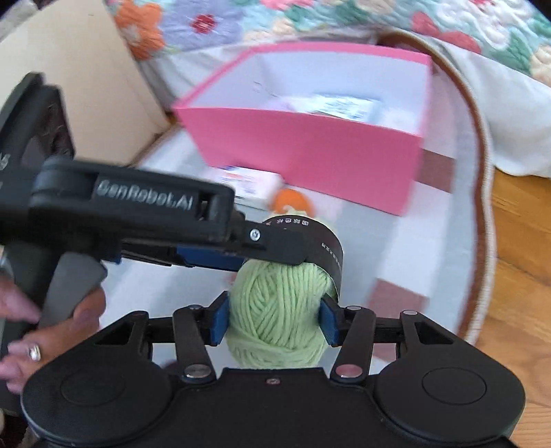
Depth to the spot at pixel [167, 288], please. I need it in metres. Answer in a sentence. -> Relative to the camera, the spot at pixel [167, 288] sits at a depth of 0.267 metres.
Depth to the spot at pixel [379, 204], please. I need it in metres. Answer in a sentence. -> Relative to the camera, the spot at pixel [379, 204] sits at a depth of 0.262 metres.
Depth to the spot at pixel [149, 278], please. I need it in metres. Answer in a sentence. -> Relative to the camera, the spot at pixel [149, 278] sits at a depth of 0.279 metres.
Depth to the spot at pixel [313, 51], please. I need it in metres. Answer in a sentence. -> Relative to the camera, the spot at pixel [313, 51] sits at a depth of 0.322 metres.
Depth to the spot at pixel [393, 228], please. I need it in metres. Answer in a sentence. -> Relative to the camera, the spot at pixel [393, 228] sits at a depth of 0.255 metres.
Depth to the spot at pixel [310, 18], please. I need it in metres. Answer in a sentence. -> Relative to the camera, the spot at pixel [310, 18] sits at a depth of 0.315 metres.
